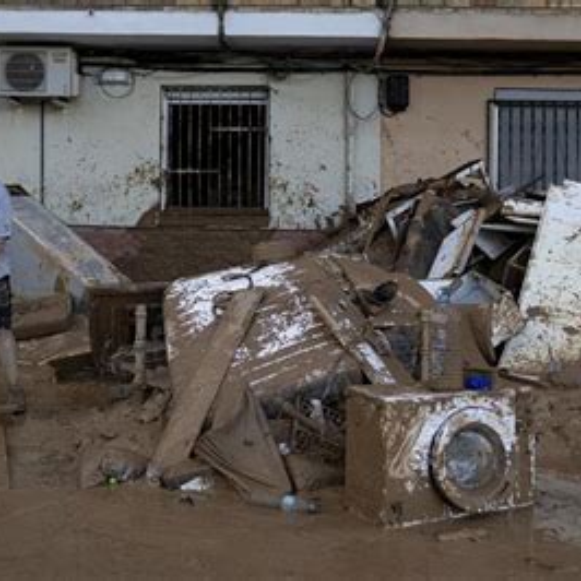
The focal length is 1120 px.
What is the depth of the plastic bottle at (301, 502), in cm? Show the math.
Opposite edges: (280, 501), (318, 506)
Actual size ~ 19.3 cm
Apparent size = sqrt((318 - 280)**2 + (506 - 501)**2) = 38 px
Distance = focal length * actual size / apparent size = 1120 * 19.3 / 38 = 568.8 cm
